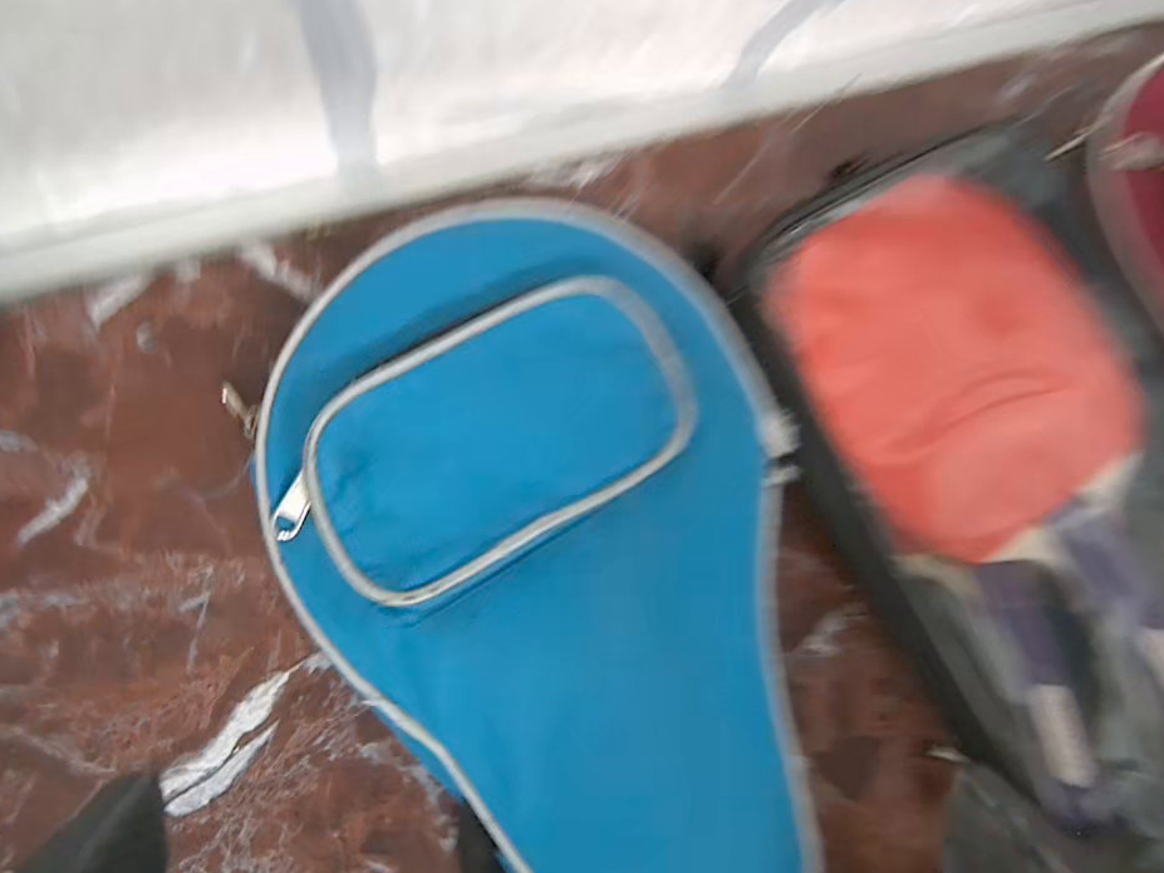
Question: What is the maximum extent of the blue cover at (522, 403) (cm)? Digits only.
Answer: 27.2

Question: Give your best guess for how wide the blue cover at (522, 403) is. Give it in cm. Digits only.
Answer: 18.1

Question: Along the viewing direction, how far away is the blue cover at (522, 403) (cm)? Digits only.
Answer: 33.2

